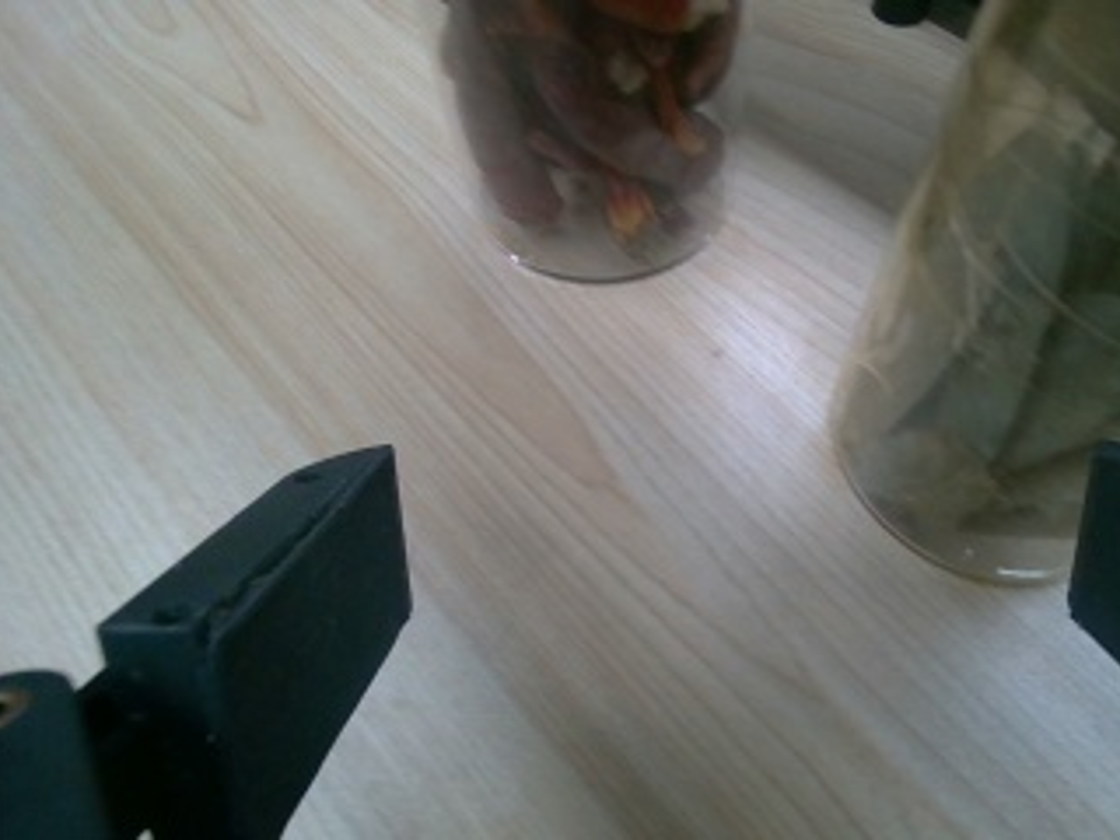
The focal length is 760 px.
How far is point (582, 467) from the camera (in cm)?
15.3
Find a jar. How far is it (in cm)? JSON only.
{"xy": [593, 89], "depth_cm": 13.6}
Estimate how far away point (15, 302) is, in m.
0.170
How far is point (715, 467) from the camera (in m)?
0.153
